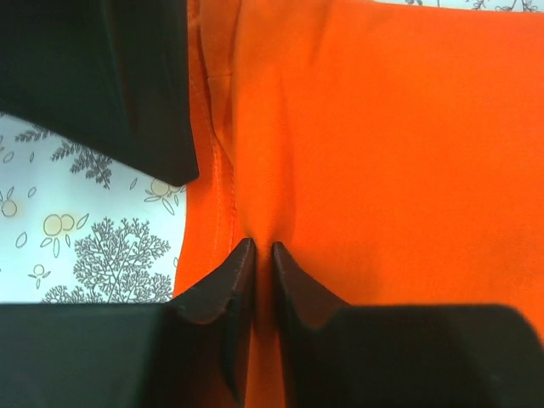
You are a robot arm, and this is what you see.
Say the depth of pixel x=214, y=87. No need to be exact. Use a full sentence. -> Looking through the camera, pixel x=214, y=87 is about 0.16 m away.
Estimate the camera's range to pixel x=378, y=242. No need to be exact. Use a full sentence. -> Pixel x=378, y=242 is at a depth of 0.16 m.
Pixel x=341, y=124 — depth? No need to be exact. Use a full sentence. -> In camera coordinates, pixel x=341, y=124 has a depth of 0.16 m.
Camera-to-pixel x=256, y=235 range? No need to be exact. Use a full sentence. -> The scene depth at pixel x=256, y=235 is 0.15 m.
